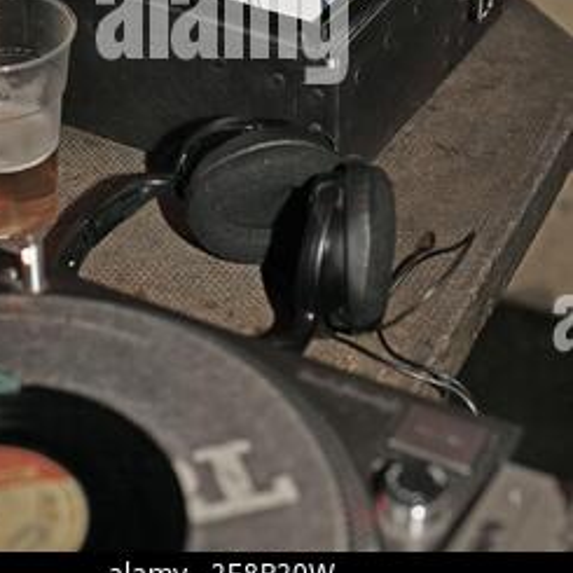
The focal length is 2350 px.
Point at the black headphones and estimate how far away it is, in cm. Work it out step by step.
Pixel: (274, 218)
Edges: (134, 176), (391, 258)
Size in the image = √((391 − 134)² + (258 − 176)²) = 270 px
True size ≈ 14.6 cm
Depth = focal length × true size / size in the image = 2350 × 14.6 / 270 = 127.1 cm
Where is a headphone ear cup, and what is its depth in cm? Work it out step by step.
Pixel: (361, 251)
Edges: (351, 330), (370, 164)
Size in the image = √((370 − 351)² + (330 − 164)²) = 167 px
True size ≈ 8.6 cm
Depth = focal length × true size / size in the image = 2350 × 8.6 / 167 = 121.0 cm
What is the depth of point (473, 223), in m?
1.34
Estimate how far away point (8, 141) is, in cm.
130.0
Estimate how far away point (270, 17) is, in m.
1.30
